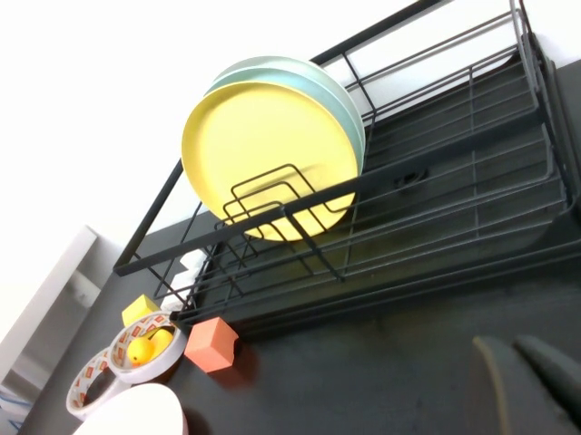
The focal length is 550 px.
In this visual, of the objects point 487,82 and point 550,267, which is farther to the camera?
point 487,82

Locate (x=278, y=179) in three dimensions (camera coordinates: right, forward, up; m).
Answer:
(-0.011, 0.593, 0.054)

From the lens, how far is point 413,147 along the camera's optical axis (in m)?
0.610

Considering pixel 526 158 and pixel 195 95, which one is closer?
pixel 526 158

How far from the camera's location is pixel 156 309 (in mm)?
683

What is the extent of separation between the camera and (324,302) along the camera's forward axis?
0.514 m

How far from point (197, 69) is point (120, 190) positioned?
0.270m

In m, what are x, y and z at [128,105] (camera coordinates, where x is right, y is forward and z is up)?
(-0.223, 0.771, 0.174)

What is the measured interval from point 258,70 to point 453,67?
25.3cm

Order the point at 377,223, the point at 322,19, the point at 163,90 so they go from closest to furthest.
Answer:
the point at 377,223
the point at 322,19
the point at 163,90

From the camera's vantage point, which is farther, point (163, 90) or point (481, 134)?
point (163, 90)

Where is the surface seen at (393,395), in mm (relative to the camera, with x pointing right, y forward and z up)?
(76, 401, -120)

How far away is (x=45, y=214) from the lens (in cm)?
97.3

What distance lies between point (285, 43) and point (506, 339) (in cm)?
44.1

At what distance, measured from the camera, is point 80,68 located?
0.750 m

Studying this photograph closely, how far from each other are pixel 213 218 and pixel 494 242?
0.432 metres

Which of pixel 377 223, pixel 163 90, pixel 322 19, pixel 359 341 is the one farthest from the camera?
pixel 163 90

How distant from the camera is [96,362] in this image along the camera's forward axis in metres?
0.669

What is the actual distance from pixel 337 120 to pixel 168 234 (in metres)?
0.391

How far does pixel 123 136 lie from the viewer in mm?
810

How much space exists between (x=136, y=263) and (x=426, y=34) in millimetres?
403

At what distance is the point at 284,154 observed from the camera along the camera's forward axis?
0.576 m

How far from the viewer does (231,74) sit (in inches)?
20.62
